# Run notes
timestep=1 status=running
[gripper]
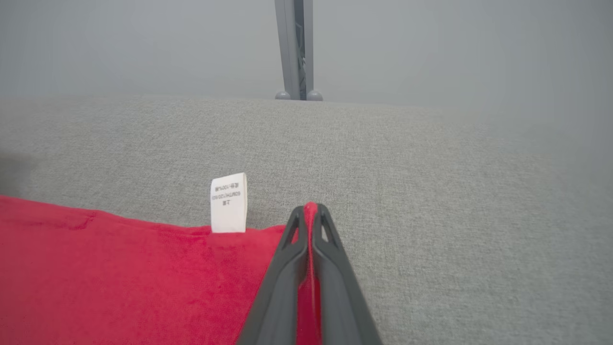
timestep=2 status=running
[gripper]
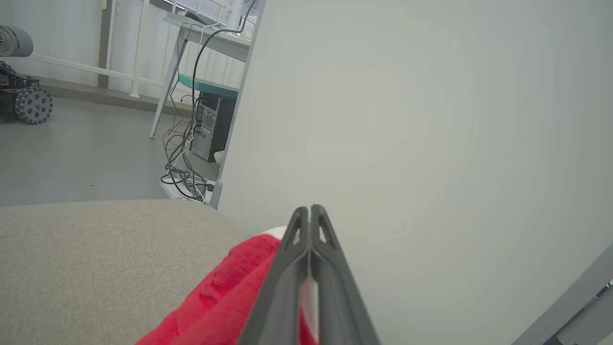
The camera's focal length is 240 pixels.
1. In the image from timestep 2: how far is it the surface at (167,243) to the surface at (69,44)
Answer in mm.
About 2117 mm.
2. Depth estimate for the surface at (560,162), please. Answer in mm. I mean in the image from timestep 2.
About 338 mm.
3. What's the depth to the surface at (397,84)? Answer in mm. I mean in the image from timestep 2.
About 489 mm.
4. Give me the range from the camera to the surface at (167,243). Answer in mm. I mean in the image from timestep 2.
About 393 mm.
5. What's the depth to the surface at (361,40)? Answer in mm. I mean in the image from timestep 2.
About 532 mm.
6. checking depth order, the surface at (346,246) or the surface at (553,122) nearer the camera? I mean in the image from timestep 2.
The surface at (553,122).
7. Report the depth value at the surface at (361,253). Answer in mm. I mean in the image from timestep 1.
About 138 mm.
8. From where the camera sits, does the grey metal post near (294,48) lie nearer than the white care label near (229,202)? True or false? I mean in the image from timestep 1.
False.
